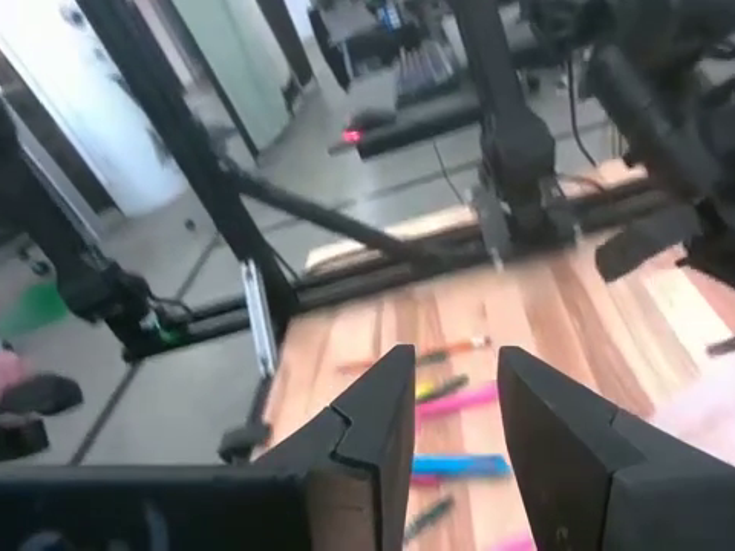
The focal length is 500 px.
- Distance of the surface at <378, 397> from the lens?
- The distance between the camera and the surface at <378, 397> comes out to 0.08 meters.
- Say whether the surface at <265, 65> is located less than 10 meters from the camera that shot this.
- Yes.
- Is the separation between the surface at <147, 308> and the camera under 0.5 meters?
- No.
